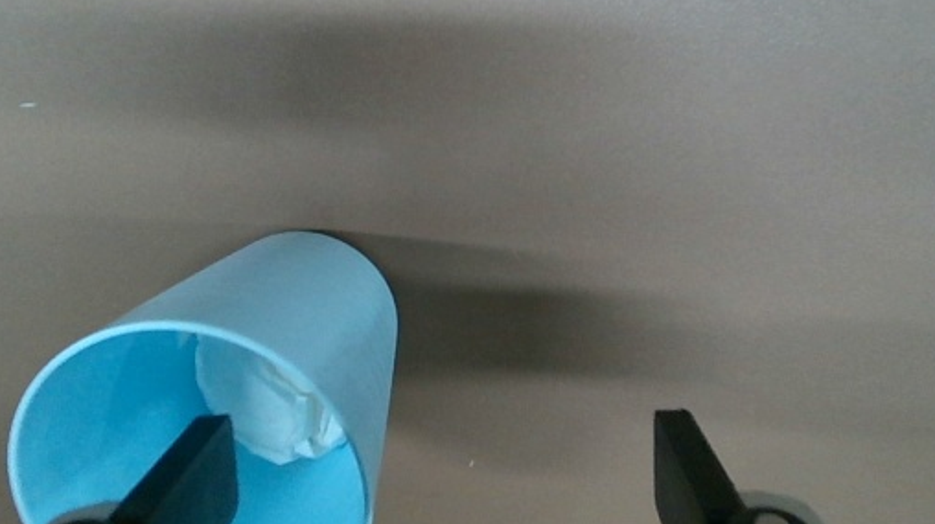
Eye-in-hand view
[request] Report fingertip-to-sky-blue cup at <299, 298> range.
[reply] Around 4.5 centimeters
